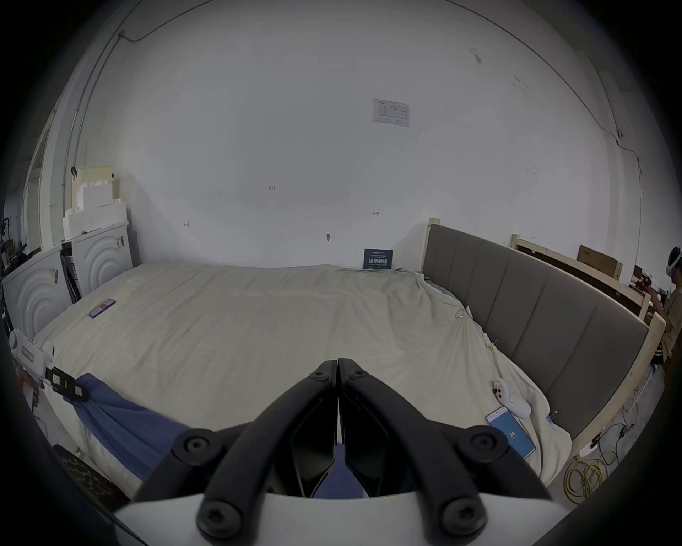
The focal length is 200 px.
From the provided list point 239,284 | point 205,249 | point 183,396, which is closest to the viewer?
point 183,396

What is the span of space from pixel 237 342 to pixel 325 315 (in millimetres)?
302

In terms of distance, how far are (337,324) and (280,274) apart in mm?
547

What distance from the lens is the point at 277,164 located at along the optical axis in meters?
1.016

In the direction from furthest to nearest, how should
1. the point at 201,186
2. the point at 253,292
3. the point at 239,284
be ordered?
the point at 201,186 → the point at 239,284 → the point at 253,292

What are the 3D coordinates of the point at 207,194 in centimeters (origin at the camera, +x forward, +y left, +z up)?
(103.9, 84.7, 50.3)

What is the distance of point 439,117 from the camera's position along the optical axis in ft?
3.060

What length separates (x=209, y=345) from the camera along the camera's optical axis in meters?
0.480

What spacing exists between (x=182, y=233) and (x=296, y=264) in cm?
86.8

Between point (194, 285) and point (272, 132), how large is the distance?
37.17 inches

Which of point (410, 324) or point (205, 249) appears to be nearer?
point (410, 324)

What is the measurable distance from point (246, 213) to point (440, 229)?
110.9 centimetres

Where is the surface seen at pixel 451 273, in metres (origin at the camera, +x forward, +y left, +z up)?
(0.817, -0.492, -0.001)

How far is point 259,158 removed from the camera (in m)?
0.994

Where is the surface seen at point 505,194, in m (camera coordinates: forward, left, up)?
(1.103, -1.225, 0.589)

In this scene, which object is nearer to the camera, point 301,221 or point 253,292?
point 253,292

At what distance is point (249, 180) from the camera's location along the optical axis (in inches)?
40.74

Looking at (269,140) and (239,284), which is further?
(269,140)

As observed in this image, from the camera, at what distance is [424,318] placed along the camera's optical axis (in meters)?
0.662

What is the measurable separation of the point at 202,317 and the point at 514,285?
1014 millimetres

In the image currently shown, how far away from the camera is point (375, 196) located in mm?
1112

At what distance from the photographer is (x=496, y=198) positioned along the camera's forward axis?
1.116 m

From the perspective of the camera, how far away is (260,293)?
0.805 meters
